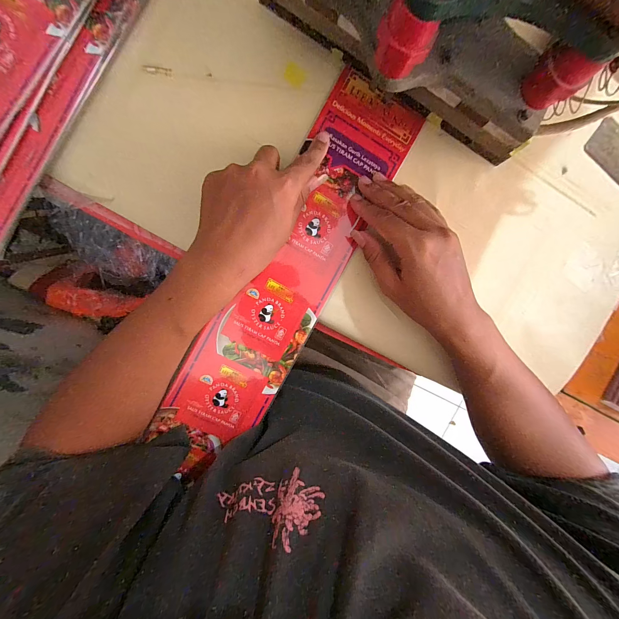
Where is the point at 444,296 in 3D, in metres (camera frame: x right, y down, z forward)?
(0.126, -0.012, 0.258)

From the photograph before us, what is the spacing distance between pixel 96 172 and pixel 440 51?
33.0cm

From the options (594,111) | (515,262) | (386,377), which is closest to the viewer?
(594,111)

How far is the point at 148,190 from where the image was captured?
0.968ft

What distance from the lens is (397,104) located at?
0.990 feet

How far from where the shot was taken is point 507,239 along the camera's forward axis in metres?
0.326

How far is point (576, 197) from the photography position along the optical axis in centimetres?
33.0

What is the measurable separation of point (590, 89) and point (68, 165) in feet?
1.571

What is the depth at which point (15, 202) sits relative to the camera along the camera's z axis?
0.270m

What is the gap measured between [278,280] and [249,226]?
78 mm

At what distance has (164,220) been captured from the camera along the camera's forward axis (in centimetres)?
30.0

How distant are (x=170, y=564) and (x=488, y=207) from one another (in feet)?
1.627

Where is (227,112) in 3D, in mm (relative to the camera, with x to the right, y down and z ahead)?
(-87, -207, 291)

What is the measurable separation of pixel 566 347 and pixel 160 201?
0.506 meters

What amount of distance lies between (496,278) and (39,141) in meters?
0.502

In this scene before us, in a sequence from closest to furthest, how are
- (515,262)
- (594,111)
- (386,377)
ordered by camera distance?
1. (594,111)
2. (515,262)
3. (386,377)

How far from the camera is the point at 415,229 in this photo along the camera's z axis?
0.254 m

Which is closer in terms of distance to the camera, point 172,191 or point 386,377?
point 172,191

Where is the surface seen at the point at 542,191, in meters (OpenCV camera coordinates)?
(0.273, -0.138, 0.325)

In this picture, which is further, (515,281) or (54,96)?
(515,281)

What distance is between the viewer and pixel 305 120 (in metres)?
0.298

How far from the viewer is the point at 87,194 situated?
0.942 ft

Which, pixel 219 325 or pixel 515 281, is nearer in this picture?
pixel 219 325
